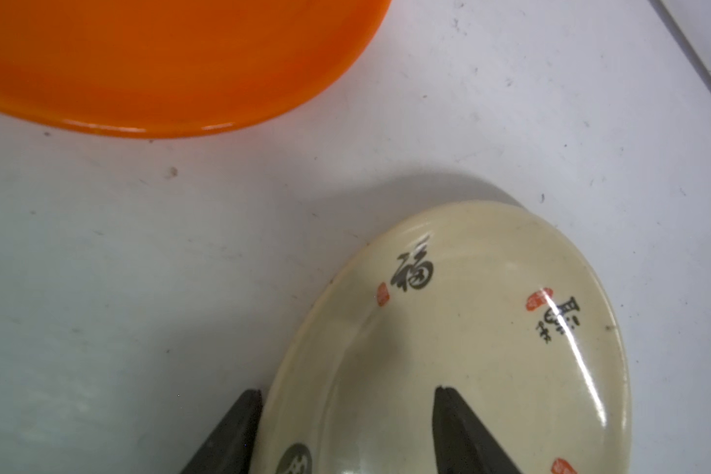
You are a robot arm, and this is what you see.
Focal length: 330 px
In normalised coordinates running from -1 at the right edge to +1 at the left edge, is the orange plate @ (137, 34)'s horizontal coordinate positive or negative?
positive
Sorting the image centre and the orange plate @ (137, 34) by x ascending, which comes first, the object or the centre?
the object
